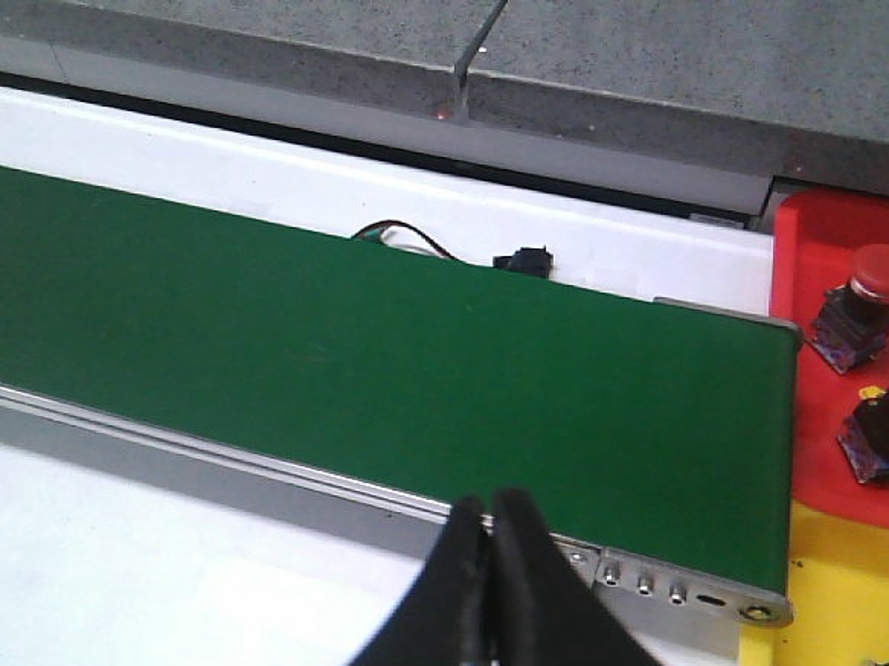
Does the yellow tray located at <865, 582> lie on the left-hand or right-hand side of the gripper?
right

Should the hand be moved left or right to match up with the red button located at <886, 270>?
right

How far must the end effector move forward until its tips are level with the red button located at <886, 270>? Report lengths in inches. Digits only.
12.0

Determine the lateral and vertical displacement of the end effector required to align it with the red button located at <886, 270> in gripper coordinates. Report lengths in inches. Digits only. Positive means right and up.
8.5, -1.3

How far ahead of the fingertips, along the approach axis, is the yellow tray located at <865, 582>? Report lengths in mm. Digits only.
217

